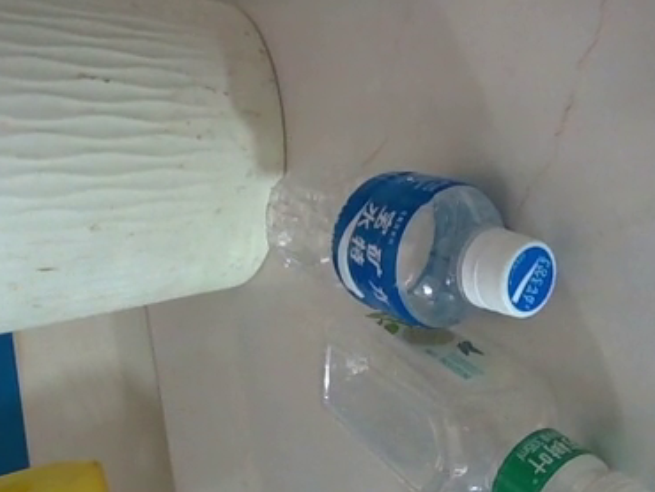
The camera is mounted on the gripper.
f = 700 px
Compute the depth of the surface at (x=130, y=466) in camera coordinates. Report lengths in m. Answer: The depth is 0.790 m.
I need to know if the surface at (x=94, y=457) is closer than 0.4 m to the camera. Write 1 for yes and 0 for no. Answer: 0
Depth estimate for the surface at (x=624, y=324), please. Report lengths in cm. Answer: The surface at (x=624, y=324) sits about 25.3 cm away.
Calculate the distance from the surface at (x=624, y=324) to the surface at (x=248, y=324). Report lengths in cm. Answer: Around 34.1 cm, point to point.
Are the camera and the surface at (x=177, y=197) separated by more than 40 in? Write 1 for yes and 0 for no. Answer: 0
